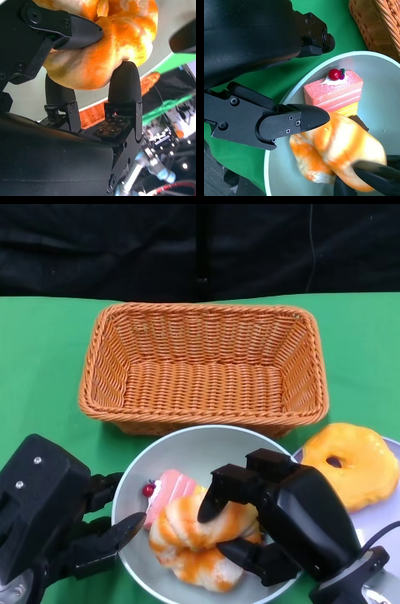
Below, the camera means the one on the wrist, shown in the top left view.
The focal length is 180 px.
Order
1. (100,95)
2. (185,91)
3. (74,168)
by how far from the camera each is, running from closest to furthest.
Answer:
1. (74,168)
2. (100,95)
3. (185,91)

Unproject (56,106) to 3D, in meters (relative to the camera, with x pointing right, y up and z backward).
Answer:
(-0.030, -0.006, -0.135)

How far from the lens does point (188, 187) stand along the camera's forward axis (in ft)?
13.82

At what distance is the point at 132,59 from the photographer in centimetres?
11.8

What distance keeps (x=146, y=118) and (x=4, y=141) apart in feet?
3.42

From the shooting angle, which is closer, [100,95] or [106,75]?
[106,75]

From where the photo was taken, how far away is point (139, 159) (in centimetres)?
139.7

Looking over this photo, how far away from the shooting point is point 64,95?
13.4cm

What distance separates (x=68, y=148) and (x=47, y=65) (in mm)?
60

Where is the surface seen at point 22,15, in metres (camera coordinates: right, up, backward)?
(-0.027, 0.030, -0.067)

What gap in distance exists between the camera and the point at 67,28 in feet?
0.27

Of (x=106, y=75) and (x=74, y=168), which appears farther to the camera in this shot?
(x=106, y=75)

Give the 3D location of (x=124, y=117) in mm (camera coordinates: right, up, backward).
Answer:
(17, -13, -114)

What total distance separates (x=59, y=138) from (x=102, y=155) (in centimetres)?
2.2

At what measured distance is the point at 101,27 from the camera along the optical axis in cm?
10.6

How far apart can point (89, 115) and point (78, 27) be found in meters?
0.35

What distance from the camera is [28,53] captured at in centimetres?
7.0

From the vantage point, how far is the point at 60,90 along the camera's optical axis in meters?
0.13

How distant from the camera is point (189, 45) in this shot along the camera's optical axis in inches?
6.06

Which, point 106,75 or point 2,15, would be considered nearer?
point 2,15

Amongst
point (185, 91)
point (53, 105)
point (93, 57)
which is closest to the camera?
point (93, 57)

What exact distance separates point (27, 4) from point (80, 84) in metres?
0.05
